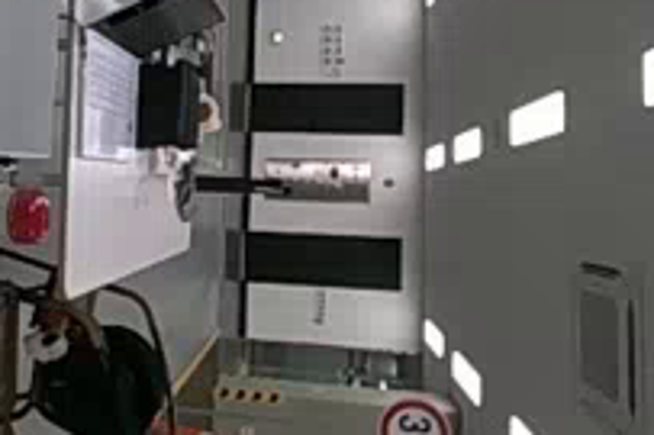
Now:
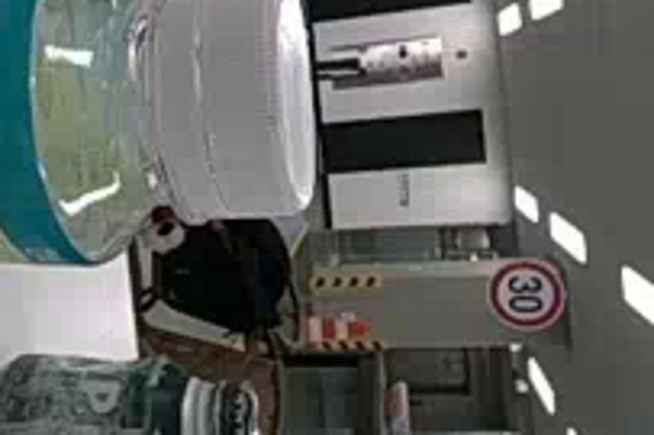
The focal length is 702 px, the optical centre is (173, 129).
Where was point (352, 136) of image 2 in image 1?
[276, 248]
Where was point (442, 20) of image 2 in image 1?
[374, 148]
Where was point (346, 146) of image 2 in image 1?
[268, 256]
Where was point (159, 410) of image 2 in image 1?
out of view
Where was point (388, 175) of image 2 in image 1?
[305, 291]
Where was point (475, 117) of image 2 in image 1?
[395, 245]
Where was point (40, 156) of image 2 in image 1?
out of view
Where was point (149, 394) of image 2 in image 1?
out of view
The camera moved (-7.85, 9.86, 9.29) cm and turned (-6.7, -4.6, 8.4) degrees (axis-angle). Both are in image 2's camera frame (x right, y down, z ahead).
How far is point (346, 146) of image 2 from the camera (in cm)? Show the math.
Match in image 1: (268, 256)
Lens distortion: small
Corrected for the turn = (268, 256) rotated by (6.7, 4.6, -8.4) degrees = (336, 155)
Shift in x = 336 - 346 = -10 px
Pixels from centre = 336 - 173 = 163 px
Depth = (focal length * move right - pixels from centre * move ahead) / shift = (702 * (-7.85) - 163 * 9.29) / (-10) = (-5510.7 - 1514.27) / (-10) = -7024.97 / (-10) = 702.5 cm
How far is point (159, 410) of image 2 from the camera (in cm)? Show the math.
Match in image 1: out of view, so can't triangulate
Depth ≈ 33.1 cm
